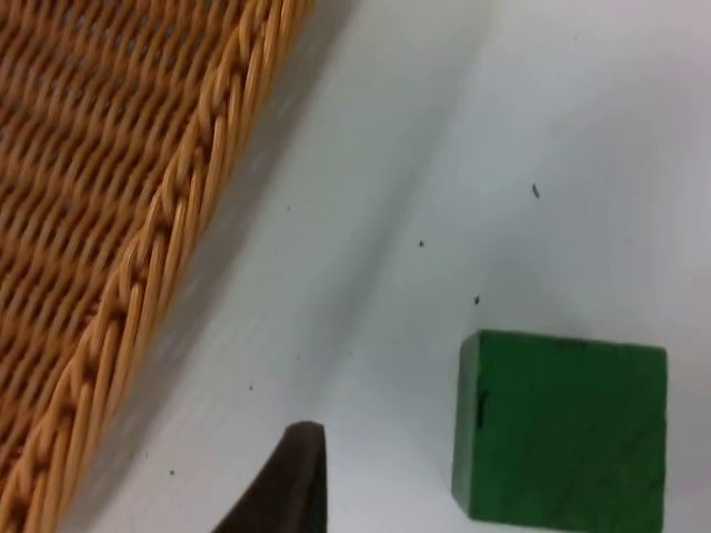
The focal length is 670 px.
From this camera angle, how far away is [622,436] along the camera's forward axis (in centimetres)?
17.5

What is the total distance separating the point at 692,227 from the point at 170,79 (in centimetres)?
18.8

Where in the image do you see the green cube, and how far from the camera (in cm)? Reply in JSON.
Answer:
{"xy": [561, 429], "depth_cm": 17.5}

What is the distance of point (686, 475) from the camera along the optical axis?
0.22m

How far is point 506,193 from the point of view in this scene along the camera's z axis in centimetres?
23.9

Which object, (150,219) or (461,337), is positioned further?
(461,337)

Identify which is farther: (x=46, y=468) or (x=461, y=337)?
(x=461, y=337)

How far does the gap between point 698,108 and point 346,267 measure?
0.448 feet

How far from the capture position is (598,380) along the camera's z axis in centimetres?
17.7

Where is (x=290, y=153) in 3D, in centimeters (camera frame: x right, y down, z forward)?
(-2.3, -4.8, 24.5)

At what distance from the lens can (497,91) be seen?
24.6 cm

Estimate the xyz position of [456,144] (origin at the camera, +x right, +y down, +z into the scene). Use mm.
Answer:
(37, -51, 243)

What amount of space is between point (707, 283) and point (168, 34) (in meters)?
0.21

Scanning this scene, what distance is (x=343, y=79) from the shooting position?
0.25 m

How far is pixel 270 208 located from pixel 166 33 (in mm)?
72

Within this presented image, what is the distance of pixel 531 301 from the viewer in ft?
0.76

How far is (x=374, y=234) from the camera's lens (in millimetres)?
239

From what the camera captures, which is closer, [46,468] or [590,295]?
[46,468]
